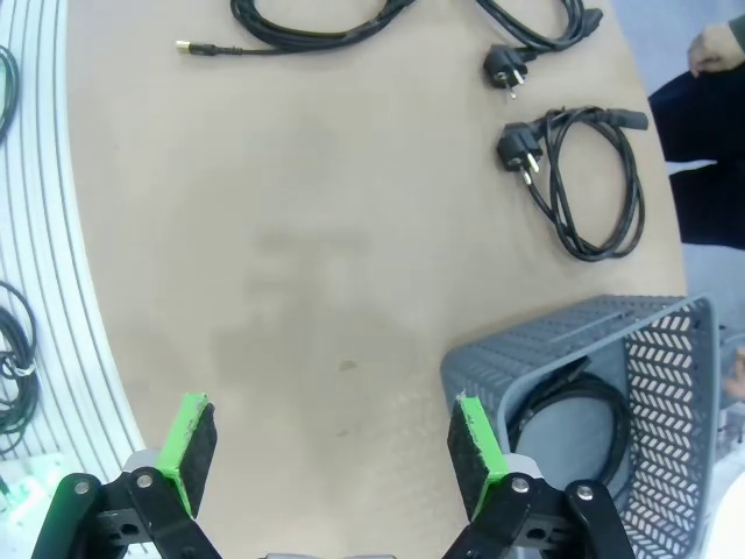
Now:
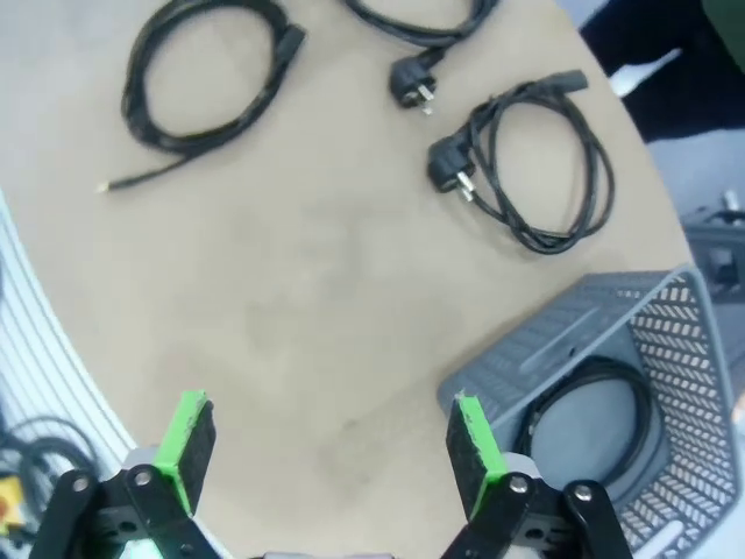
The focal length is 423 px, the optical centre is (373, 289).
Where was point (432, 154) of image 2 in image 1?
[506, 131]
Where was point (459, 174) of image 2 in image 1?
[528, 154]
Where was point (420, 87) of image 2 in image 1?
[515, 71]
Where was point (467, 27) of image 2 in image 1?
[561, 43]
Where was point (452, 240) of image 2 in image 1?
[499, 217]
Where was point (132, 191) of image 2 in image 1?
[209, 61]
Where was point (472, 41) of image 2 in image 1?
[560, 56]
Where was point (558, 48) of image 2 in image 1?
[626, 92]
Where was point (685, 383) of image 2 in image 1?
[669, 419]
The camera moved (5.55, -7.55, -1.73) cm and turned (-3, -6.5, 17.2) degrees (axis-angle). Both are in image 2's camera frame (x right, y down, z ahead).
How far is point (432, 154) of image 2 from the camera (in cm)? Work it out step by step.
Match in image 1: (506, 131)
Lens distortion: too large to triangulate
Estimated depth ≈ 32.7 cm
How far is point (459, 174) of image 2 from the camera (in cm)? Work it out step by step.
Match in image 1: (528, 154)
Lens distortion: too large to triangulate
Estimated depth ≈ 31.8 cm
